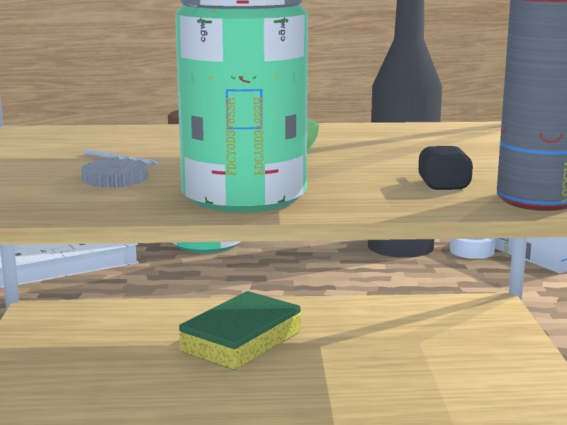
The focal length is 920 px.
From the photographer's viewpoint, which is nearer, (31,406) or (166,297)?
(31,406)

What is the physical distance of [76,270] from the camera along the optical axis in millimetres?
974

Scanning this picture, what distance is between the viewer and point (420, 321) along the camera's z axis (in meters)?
0.830

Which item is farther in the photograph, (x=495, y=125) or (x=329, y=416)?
(x=495, y=125)

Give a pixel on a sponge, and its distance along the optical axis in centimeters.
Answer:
(239,329), 75.4 centimeters

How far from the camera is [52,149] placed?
740 mm

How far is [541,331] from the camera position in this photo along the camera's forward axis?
81.1cm

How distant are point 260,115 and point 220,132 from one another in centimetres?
2.6

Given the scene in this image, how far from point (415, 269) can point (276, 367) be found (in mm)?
292

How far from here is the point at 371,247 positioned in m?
1.043

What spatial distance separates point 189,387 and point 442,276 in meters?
0.357

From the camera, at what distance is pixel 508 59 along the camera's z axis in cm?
56.9

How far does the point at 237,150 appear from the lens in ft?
1.826

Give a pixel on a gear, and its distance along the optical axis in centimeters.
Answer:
(114, 173), 63.1 centimeters

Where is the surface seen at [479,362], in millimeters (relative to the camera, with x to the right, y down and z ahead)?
(161, 123, 753)

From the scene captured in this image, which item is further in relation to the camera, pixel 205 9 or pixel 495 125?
pixel 495 125

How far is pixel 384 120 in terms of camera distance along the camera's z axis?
987 millimetres

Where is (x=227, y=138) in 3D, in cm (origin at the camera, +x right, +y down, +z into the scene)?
(-3.4, -4.5, 55.5)

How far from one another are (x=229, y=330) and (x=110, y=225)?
229 millimetres
